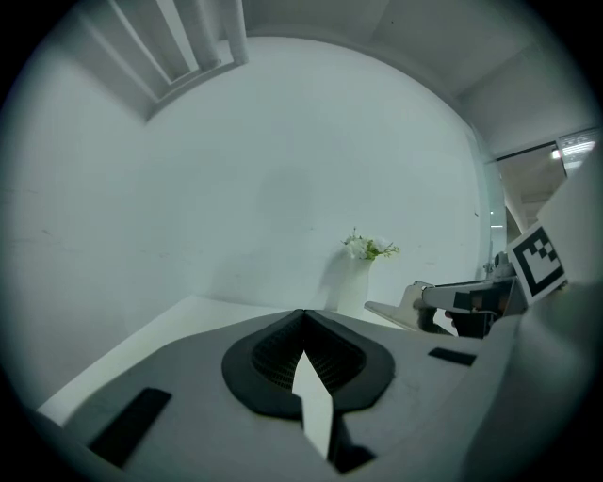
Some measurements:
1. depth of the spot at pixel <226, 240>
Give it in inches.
18.9 inches.
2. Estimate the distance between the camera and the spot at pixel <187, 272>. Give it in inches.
18.0 inches.
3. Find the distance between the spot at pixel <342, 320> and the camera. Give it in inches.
3.5 inches.
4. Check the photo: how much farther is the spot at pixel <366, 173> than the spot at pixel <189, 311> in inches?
7.5 inches.
